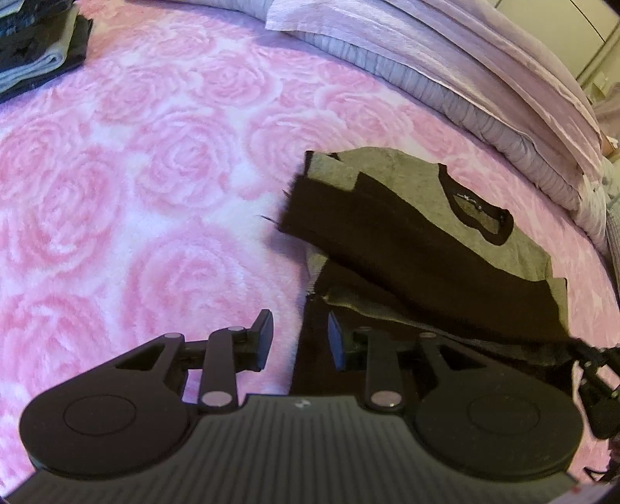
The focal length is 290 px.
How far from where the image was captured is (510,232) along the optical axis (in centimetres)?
33.8

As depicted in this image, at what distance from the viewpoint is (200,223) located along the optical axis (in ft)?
0.705

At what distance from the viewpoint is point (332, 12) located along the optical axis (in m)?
0.339

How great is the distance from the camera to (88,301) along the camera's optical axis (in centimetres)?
15.6

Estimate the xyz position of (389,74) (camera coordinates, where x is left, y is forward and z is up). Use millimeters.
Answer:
(-148, 410, 300)

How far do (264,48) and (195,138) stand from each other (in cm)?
25.1

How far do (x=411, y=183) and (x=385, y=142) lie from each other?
7.5 cm

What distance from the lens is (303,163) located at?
279 mm

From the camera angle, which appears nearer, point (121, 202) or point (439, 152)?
point (121, 202)

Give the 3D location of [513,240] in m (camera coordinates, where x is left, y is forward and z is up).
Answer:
(-0.307, 0.338, 0.014)

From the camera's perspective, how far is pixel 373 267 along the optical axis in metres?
0.213

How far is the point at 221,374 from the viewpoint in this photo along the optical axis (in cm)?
7.2

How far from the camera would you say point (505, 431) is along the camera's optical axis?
0.041m

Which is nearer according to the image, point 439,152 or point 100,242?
point 100,242

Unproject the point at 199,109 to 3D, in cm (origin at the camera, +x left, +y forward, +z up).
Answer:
(11.4, 27.7, 15.6)

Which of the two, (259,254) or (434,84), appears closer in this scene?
(259,254)

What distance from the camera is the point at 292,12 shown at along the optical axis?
13.41 inches

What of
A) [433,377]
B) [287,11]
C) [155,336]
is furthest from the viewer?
[287,11]

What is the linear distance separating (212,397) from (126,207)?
0.197 meters

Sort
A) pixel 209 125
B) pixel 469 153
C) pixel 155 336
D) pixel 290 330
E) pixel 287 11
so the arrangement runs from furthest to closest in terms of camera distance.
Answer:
1. pixel 469 153
2. pixel 287 11
3. pixel 209 125
4. pixel 290 330
5. pixel 155 336

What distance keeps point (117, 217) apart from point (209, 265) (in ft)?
0.288

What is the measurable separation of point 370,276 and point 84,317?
8.26 inches

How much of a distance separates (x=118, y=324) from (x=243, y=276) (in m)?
0.097
